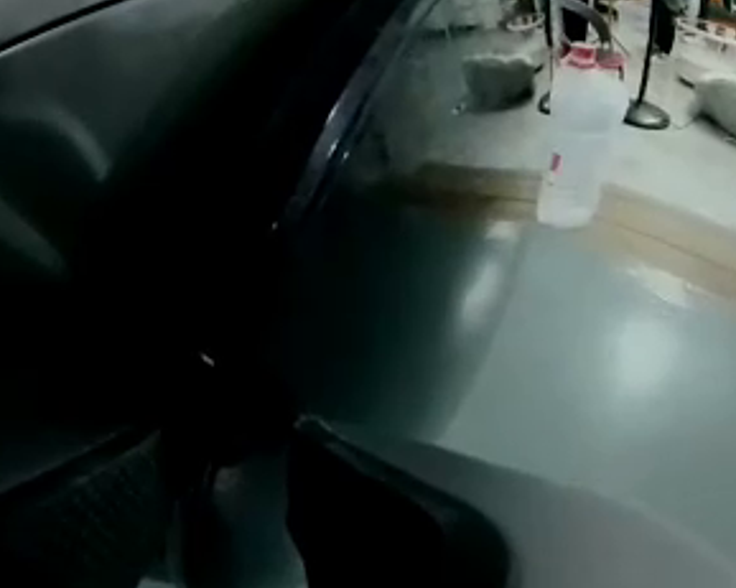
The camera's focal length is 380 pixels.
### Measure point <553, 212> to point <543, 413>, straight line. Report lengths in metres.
Best guess: 0.692 m.

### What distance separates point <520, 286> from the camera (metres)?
That's 0.940 m.

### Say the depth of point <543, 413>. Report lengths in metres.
The depth is 0.729 m.

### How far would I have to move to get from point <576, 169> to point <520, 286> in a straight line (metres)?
Close to 0.428 m.

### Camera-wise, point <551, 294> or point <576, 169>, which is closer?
Point <551, 294> is nearer the lens.

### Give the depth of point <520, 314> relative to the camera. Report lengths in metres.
Its depth is about 0.883 m.

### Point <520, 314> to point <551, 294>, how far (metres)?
My estimate is 0.108 m.

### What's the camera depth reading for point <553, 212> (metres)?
Roughly 1.186 m from the viewpoint.

